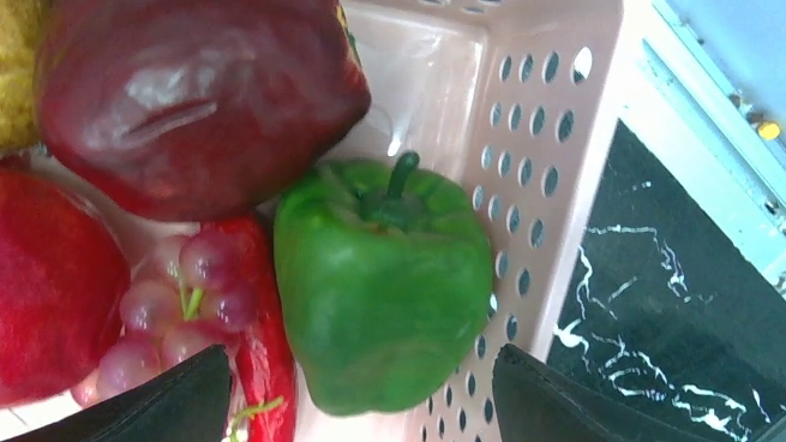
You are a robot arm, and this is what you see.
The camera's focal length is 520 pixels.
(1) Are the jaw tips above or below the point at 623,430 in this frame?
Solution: Above.
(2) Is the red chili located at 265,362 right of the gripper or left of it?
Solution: Left.
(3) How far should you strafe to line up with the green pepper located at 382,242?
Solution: 0.7 centimeters right.
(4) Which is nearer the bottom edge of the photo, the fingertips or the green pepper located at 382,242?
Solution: The fingertips.
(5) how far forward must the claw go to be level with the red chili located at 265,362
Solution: 2.2 centimeters.
